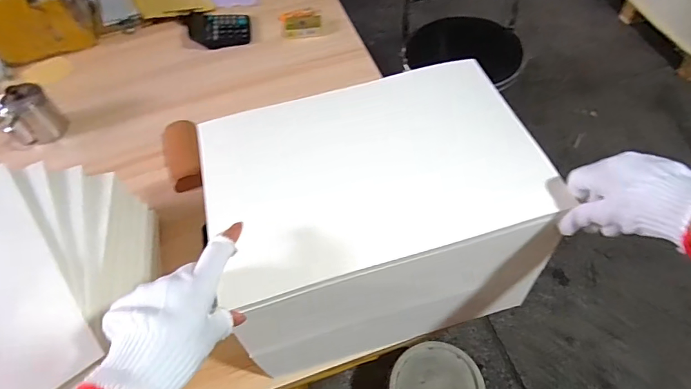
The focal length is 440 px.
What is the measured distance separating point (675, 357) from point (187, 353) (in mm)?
1635

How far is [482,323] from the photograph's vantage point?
148.9 centimetres

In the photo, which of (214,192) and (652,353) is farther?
(652,353)

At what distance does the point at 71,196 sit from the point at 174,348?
420 mm

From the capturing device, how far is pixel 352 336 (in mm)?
632

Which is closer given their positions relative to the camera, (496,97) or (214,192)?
(214,192)

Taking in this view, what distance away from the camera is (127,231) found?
670 mm

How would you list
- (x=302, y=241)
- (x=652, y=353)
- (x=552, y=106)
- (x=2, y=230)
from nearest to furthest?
(x=302, y=241), (x=2, y=230), (x=652, y=353), (x=552, y=106)

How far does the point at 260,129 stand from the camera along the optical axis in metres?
0.593

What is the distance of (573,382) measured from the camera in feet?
4.454

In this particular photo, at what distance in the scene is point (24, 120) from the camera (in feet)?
3.073

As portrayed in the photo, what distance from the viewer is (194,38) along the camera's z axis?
110.7 cm

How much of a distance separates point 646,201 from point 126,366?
1.417ft

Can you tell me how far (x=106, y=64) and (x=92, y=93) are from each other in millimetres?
109

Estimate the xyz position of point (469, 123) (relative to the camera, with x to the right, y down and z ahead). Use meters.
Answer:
(0.160, -0.091, 0.562)

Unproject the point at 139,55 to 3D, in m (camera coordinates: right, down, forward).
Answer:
(-0.518, -0.351, 1.159)

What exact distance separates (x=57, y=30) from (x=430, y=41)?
1073 millimetres

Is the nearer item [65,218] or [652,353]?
[65,218]

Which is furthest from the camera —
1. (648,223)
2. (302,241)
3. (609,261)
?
(609,261)

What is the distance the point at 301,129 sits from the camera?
1.980ft

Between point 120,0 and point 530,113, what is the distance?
5.567 feet

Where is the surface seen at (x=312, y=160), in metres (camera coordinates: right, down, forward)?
(-0.042, -0.043, 0.575)

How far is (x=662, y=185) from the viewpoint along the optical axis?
14.47 inches
